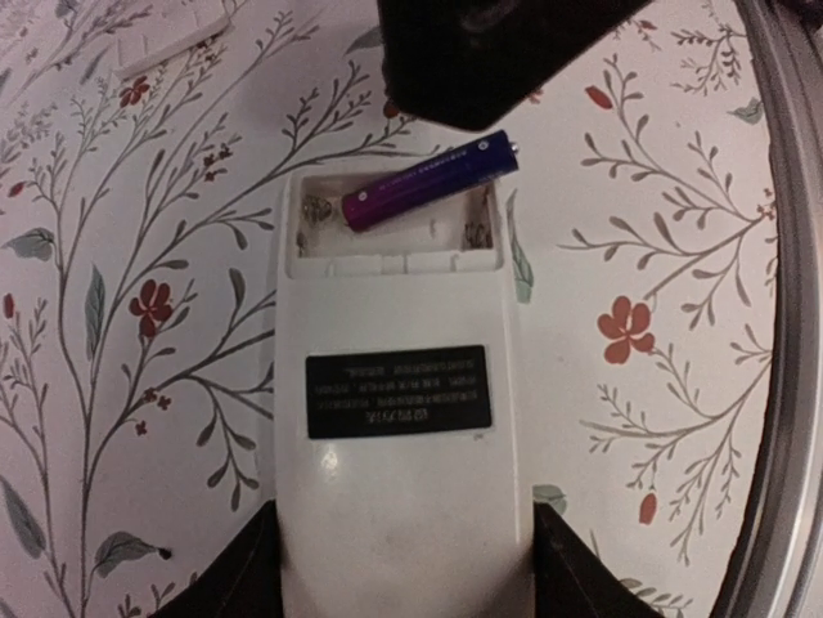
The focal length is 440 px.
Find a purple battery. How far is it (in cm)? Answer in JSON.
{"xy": [467, 166], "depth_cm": 9.5}
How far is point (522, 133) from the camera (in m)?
0.12
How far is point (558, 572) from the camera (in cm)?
7.1
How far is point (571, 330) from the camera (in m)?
0.11
